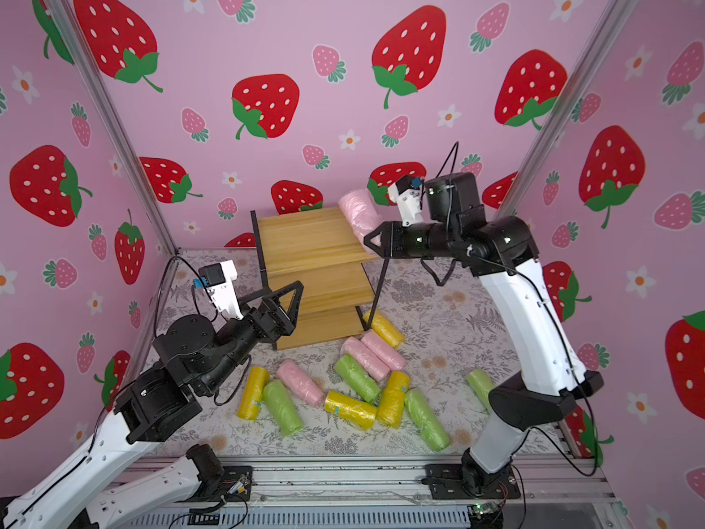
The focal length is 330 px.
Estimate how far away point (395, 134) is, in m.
0.941
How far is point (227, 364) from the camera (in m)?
0.463
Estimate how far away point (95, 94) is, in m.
0.813
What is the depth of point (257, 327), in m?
0.483
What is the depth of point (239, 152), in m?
0.963
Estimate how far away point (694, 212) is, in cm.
57.2
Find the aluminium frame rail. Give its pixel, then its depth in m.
(288, 492), 0.746 m
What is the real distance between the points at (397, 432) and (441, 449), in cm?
10.6
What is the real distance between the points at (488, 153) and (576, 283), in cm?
44.7
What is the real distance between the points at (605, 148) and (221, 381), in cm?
96.9
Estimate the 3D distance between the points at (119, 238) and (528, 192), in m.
1.253
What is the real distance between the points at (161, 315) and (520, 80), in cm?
121.4
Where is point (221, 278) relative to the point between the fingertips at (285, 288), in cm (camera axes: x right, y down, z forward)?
-8.8, -1.7, -8.2
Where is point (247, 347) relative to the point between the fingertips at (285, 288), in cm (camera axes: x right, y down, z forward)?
-5.0, 8.6, -8.1
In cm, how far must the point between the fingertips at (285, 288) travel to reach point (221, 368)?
17.4
